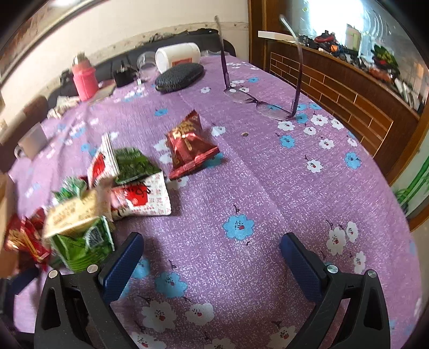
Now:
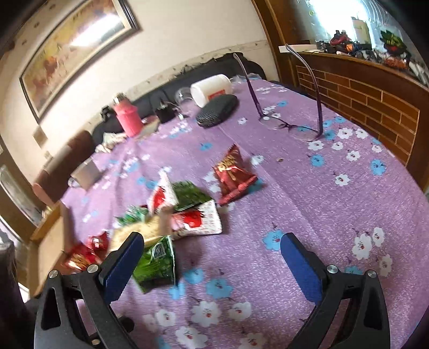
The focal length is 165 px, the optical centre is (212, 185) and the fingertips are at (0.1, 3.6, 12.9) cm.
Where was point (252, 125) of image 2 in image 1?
[216, 96]
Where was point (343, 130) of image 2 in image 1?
[317, 116]
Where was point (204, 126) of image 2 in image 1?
[162, 91]
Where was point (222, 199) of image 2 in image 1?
[174, 171]
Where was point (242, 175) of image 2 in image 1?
[201, 145]
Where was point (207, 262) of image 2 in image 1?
[155, 251]
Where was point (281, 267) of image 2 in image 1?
[246, 261]
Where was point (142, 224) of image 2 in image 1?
[77, 200]
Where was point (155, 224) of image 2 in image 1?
[91, 200]
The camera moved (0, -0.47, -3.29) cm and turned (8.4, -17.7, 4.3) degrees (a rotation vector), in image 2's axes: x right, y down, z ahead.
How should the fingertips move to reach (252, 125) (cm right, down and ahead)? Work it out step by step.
Match in image 1: (216, 96)
Lens distortion: too large to triangulate
Depth by eye ≈ 29.1 cm
Right of the camera ≈ 7.6 cm
Down from the camera ≈ -11.2 cm
Offset = (right, down, depth) − fingertips = (7.6, -11.2, 29.1) − (0.1, 3.6, 12.9) = (7.5, -14.8, 16.2) cm
Between the fingers? no
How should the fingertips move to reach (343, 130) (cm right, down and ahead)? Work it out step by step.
Match in image 1: (317, 116)
Lens distortion: too large to triangulate
Depth by eye ≈ 18.4 cm
Right of the camera ≈ 20.3 cm
Down from the camera ≈ -8.5 cm
Offset = (right, down, depth) − fingertips = (20.3, -8.5, 18.4) − (0.1, 3.6, 12.9) = (20.2, -12.1, 5.5) cm
Between the fingers? no
